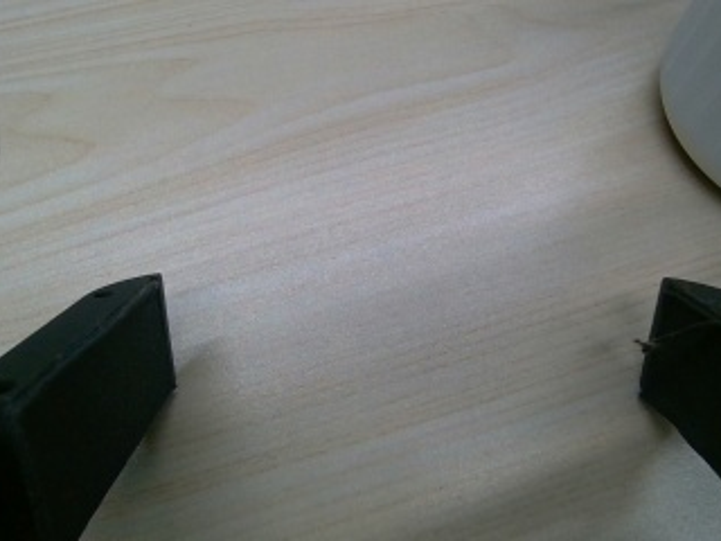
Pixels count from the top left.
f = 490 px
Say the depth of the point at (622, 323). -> 10.7 centimetres.
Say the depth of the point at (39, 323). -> 10.7 centimetres.
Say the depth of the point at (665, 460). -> 9.6 centimetres.
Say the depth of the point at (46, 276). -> 11.1 centimetres.
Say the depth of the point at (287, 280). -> 11.1 centimetres.
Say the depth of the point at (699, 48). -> 11.2 centimetres.
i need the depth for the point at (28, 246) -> 11.4 centimetres.
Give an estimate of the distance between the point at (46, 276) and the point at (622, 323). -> 13.0 centimetres.
